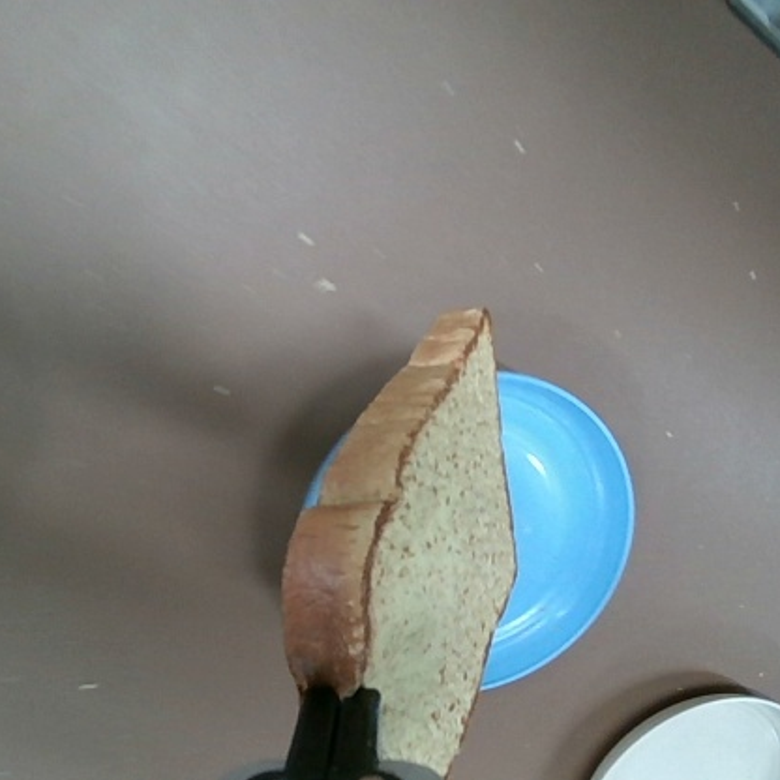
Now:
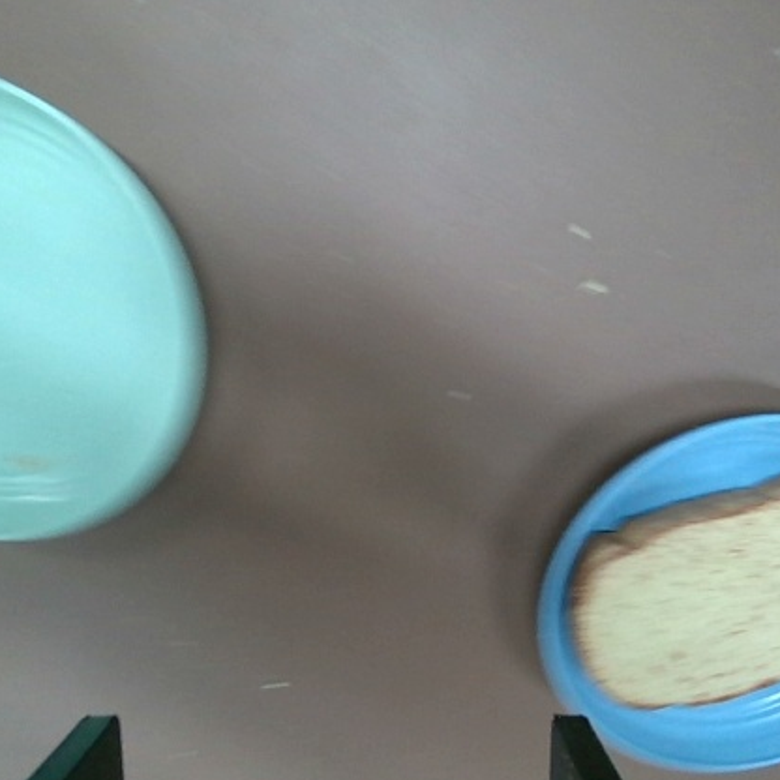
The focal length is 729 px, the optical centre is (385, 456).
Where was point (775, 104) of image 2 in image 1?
[449, 128]
